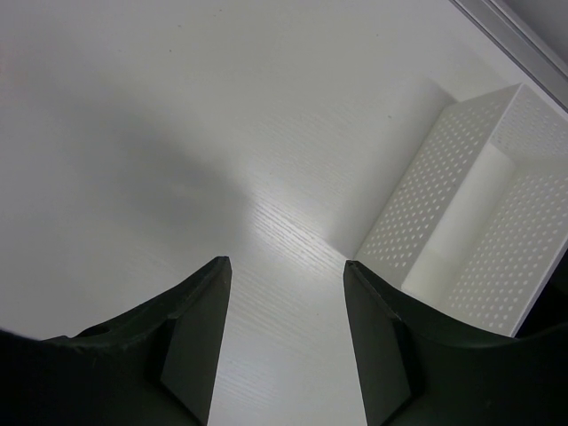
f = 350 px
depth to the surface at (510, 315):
31.6 cm
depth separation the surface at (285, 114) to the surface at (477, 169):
5.3 cm
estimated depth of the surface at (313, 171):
35.3 cm
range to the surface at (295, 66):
33.9 cm
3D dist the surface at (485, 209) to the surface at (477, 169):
4.8 cm
